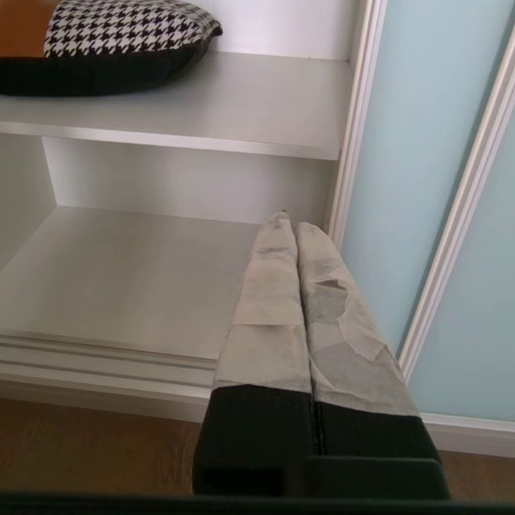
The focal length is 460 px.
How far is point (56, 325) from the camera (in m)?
1.006
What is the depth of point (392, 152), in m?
0.603
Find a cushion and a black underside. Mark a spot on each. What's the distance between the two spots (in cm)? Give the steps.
Cushion: pixel (13, 47), depth ≈ 69.9 cm
Black underside: pixel (109, 74), depth ≈ 70.4 cm
Offset across the image ≈ 15.0 cm
Depth offset = 70.4 - 69.9 = 0.5 cm
Straight-line distance = sqrt(offset across the image^2 + depth offset^2) = sqrt(15.0^2 + 0.5^2) = 15.0 cm
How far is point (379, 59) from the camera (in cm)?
53.5
